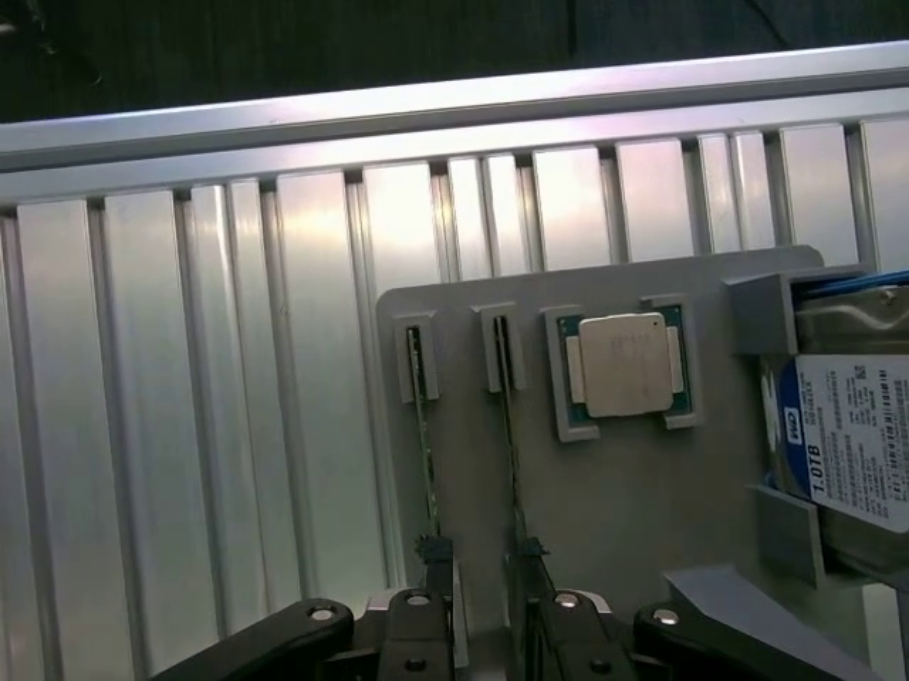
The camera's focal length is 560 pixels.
Question: how wide is the processor chip at (627, 368), more than 0.02 m? Format: JSON
Answer: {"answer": true}

Question: what is distance of the processor chip at (627, 368) to the camera
I need it in metres. Round it. Format: JSON
Answer: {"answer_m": 0.24}

